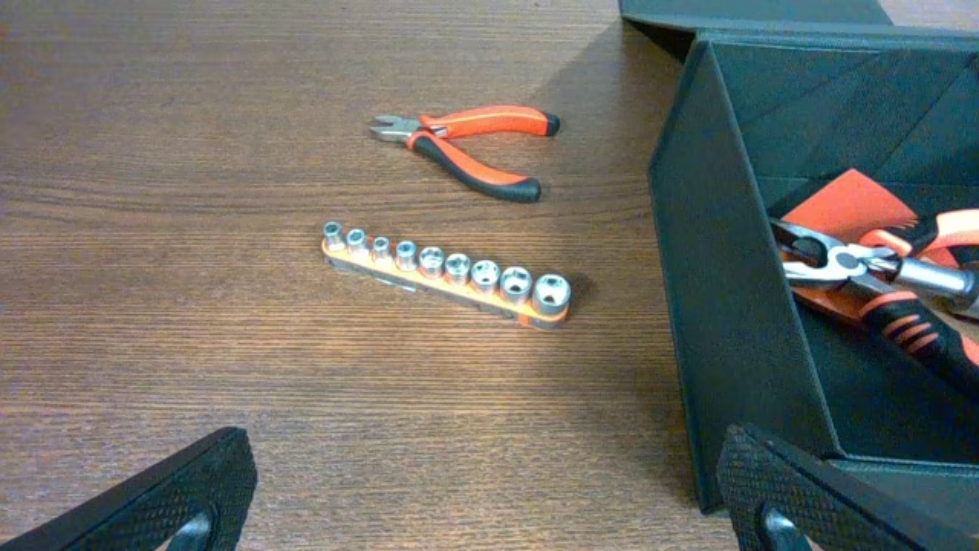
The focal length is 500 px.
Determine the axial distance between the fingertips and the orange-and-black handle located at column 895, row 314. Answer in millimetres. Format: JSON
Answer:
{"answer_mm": 103}
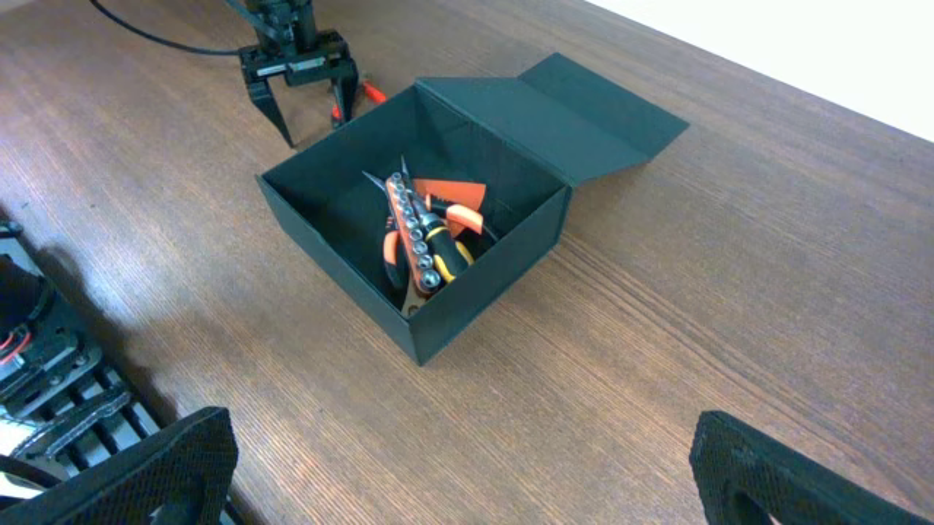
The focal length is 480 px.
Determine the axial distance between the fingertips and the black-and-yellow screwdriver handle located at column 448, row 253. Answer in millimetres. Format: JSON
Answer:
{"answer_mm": 298}
